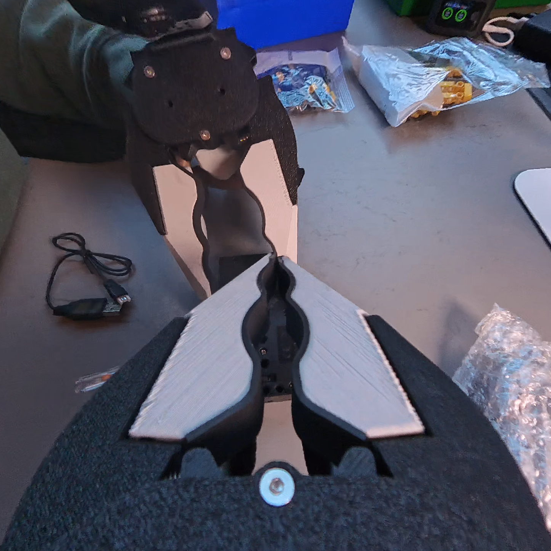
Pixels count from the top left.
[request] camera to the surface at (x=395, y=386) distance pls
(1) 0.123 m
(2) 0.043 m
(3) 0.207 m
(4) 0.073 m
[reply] (4) 0.073 m
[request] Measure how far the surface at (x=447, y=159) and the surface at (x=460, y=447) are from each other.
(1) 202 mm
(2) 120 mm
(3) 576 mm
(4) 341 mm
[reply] (4) 341 mm
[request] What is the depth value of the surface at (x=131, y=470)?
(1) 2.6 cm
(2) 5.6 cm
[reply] (2) 5.6 cm
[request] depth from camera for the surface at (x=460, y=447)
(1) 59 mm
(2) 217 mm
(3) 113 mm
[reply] (1) 59 mm
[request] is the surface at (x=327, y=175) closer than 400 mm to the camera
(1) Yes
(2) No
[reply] (1) Yes
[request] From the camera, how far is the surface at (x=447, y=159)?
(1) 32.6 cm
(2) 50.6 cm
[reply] (1) 32.6 cm
